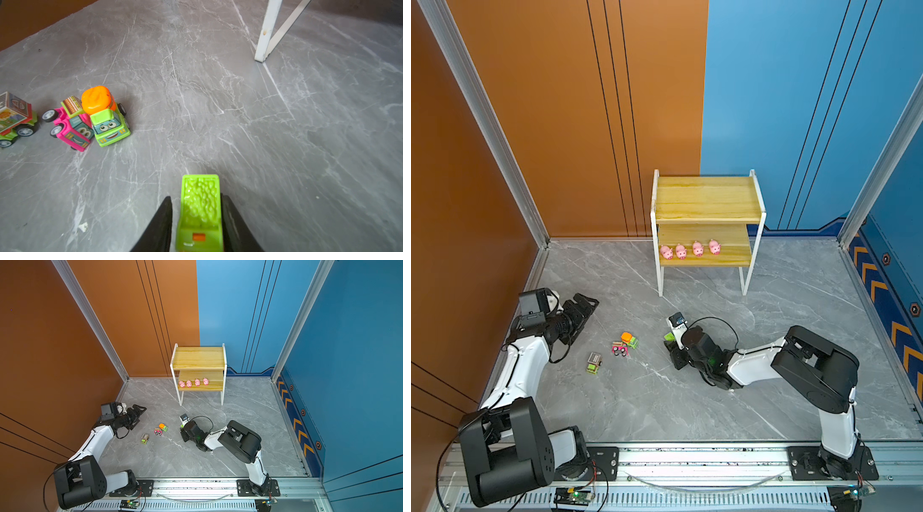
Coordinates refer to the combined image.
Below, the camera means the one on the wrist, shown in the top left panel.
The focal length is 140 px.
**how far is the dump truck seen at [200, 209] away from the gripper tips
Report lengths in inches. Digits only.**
0.4

